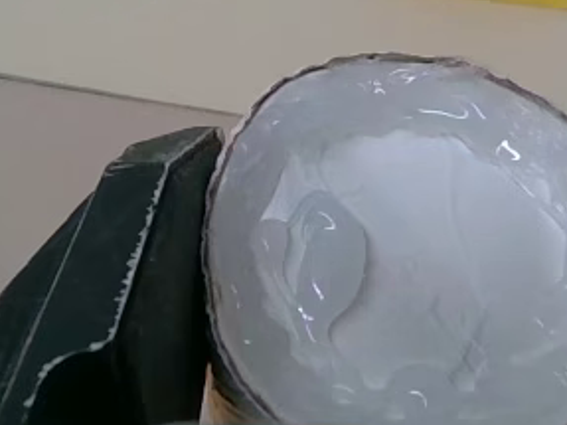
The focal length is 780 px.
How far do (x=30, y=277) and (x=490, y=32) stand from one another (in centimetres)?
19.1

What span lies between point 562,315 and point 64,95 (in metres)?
0.16

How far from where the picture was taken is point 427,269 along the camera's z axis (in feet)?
0.28

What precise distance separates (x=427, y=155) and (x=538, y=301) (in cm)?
2.1

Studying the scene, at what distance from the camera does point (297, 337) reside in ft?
0.27

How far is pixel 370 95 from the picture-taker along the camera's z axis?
0.313 ft

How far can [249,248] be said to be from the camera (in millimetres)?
86

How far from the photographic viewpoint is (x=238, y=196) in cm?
8.9

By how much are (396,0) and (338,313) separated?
6.81 inches

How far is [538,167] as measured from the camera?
0.09 meters

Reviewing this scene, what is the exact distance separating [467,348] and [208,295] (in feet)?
0.09

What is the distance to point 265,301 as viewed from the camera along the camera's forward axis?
0.08 m

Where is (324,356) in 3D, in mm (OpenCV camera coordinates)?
(4, 14, 81)

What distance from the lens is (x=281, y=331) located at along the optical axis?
81 mm

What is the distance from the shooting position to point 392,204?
8.9cm

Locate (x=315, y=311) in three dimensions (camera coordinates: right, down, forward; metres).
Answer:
(0.003, 0.010, 0.083)

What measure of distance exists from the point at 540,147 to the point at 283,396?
4.1 cm

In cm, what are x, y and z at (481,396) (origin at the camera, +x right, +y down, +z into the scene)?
(1.9, 1.8, 7.7)
